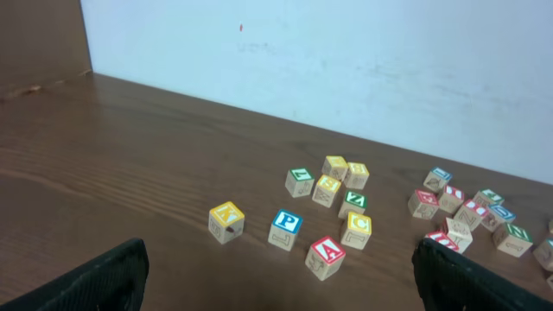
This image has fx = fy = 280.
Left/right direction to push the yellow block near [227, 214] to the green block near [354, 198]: right.
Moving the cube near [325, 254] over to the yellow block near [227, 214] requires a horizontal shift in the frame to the left.
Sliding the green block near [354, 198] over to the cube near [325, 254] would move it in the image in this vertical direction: down.
